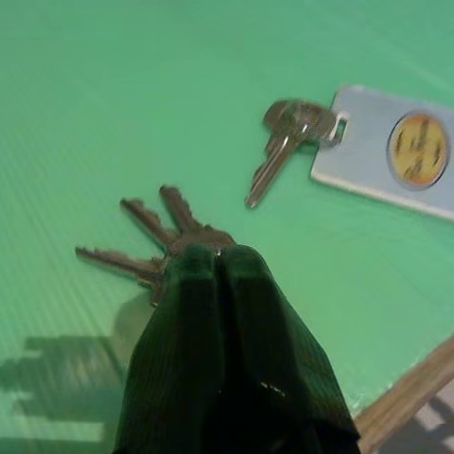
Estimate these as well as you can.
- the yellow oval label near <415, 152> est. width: 2.3 cm
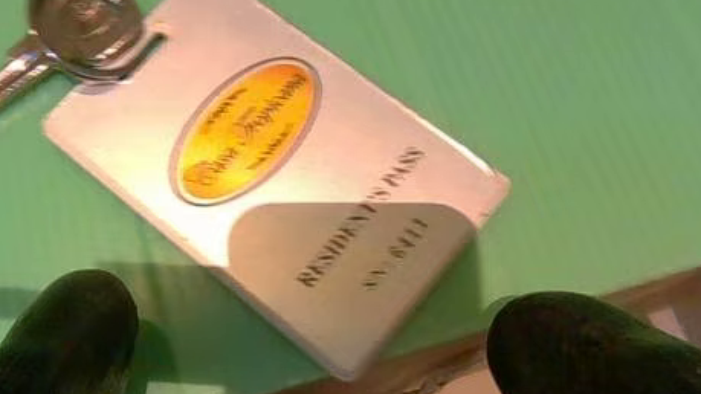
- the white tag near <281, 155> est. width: 5.4 cm
